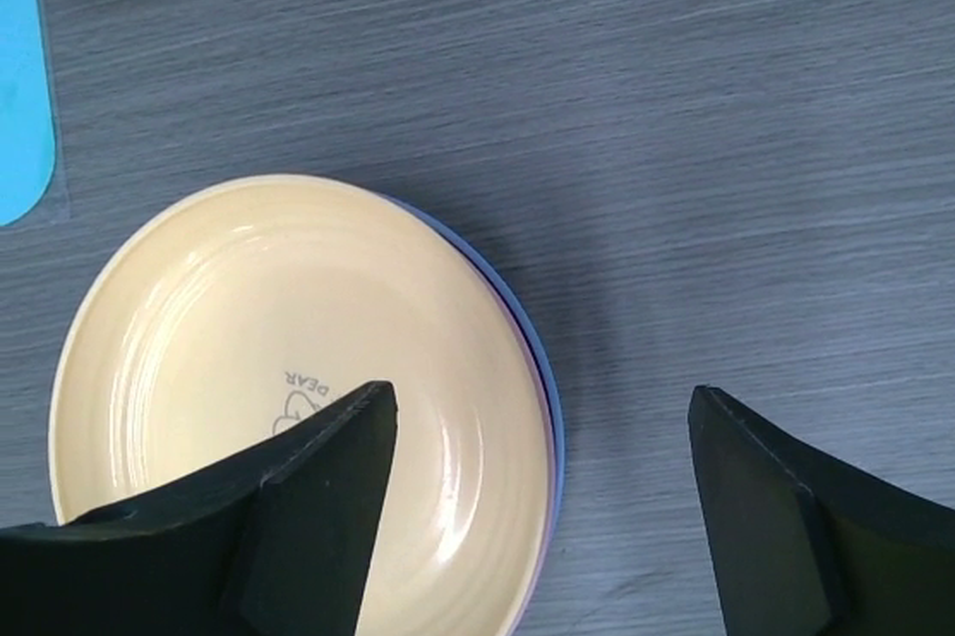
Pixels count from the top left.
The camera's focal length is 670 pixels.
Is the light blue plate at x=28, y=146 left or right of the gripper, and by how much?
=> 23.6 cm left.
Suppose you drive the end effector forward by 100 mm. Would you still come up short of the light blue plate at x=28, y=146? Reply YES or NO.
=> YES.
